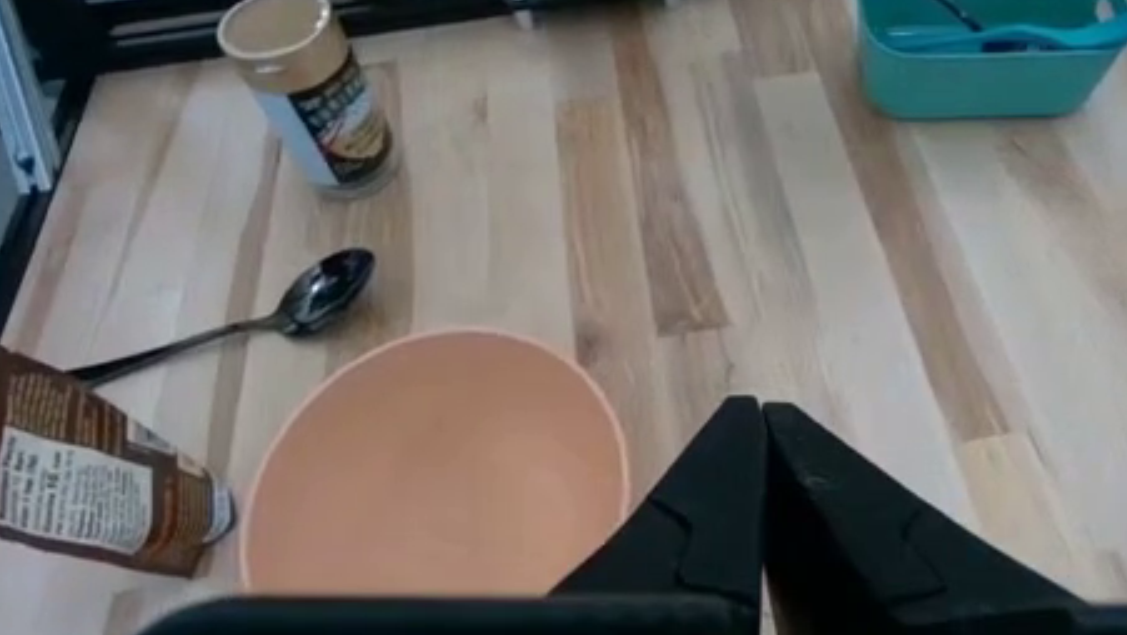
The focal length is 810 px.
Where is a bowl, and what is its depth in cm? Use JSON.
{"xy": [441, 488], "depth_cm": 37.2}
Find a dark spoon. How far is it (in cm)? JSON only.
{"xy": [318, 301], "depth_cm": 43.3}
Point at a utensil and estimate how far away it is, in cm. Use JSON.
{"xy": [1105, 33], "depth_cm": 45.5}
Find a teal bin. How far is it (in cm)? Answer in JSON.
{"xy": [933, 81], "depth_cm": 47.5}
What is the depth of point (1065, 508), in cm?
37.0
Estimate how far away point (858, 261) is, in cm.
45.1
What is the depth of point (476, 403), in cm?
36.9
